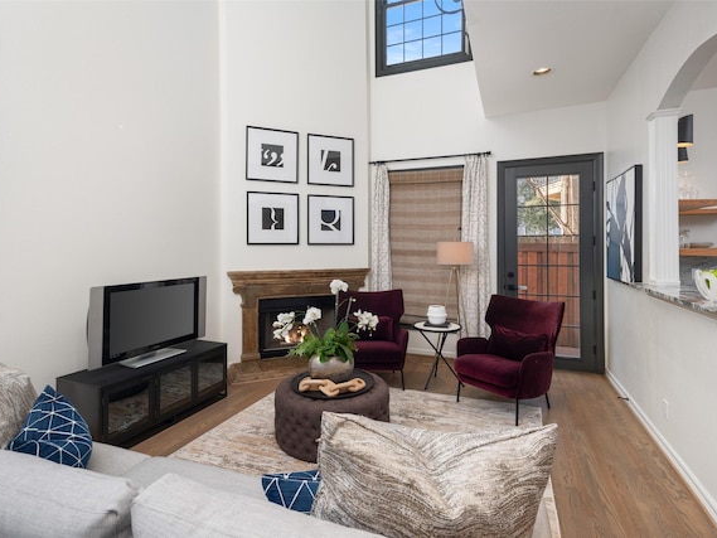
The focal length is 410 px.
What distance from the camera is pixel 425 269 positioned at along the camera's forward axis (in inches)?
212

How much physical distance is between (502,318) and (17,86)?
434 cm

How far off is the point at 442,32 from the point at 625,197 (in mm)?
3235

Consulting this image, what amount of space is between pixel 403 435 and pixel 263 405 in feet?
9.82

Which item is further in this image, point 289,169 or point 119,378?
point 289,169

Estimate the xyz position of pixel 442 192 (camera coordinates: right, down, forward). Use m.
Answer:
(1.06, -0.97, 5.29)

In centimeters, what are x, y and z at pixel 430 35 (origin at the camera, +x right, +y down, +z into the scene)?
(93, -304, 545)

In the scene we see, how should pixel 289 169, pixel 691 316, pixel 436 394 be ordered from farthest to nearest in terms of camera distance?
pixel 289 169, pixel 436 394, pixel 691 316

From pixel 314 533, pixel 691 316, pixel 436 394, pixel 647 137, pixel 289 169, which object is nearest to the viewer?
pixel 314 533

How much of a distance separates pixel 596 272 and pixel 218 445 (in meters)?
4.19

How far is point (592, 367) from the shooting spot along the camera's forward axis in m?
4.71

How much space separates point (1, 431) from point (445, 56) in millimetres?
5564

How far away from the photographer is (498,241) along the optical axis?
5.05 m

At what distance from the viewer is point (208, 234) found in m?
4.44

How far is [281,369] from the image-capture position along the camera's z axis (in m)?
4.69

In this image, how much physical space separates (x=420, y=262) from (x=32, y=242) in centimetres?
403

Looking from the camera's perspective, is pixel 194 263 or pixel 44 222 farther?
pixel 194 263

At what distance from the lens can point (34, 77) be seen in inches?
110

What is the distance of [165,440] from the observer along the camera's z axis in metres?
3.03

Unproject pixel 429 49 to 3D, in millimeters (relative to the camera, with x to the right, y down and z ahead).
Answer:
(914, -2856, 5438)

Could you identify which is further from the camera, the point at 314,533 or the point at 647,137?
the point at 647,137

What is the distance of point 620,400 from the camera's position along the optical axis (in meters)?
3.90

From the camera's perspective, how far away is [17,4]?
266cm
